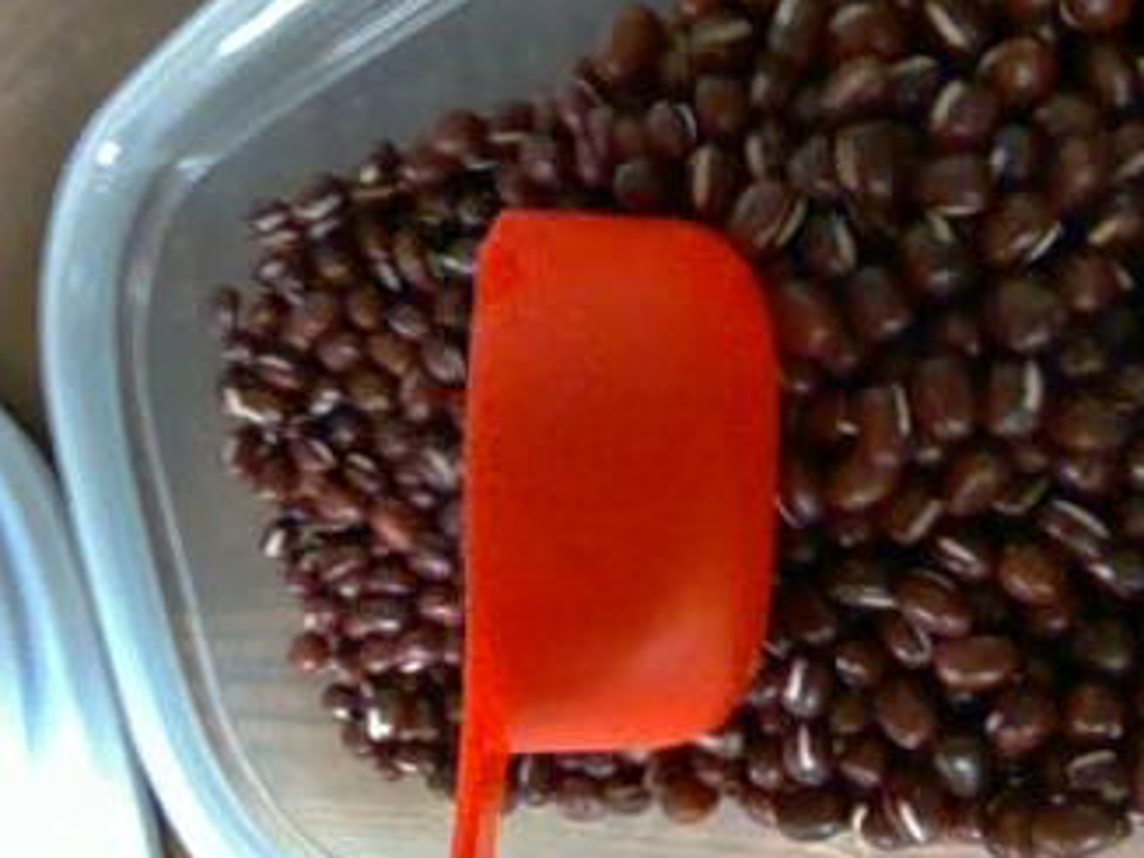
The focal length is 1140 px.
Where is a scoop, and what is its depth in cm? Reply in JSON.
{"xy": [620, 432], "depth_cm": 10.1}
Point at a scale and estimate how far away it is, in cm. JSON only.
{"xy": [22, 817], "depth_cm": 32.1}
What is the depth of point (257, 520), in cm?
17.2
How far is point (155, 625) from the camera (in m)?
0.163
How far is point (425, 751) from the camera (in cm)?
16.1
